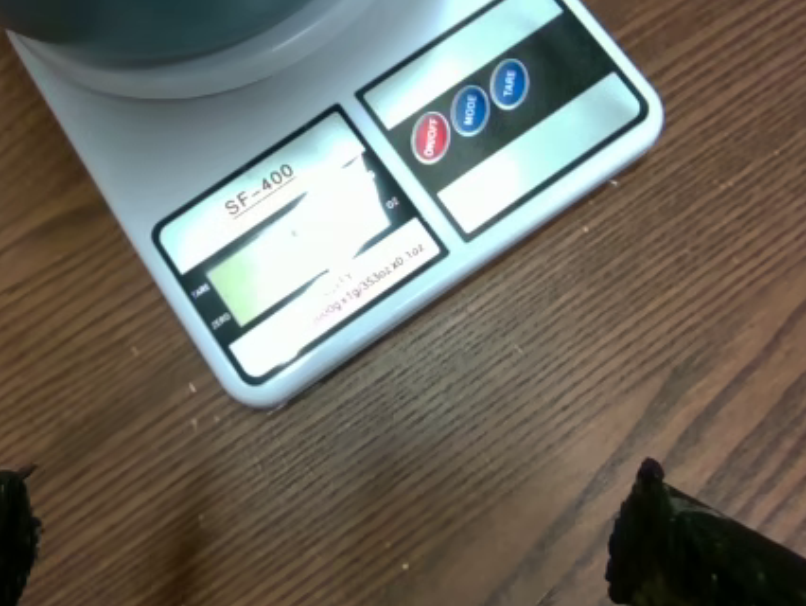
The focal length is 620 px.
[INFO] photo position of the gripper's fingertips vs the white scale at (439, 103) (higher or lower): lower
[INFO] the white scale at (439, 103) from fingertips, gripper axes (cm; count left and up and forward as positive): [-3.1, 4.2, 11.7]
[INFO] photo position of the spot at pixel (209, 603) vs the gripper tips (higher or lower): lower
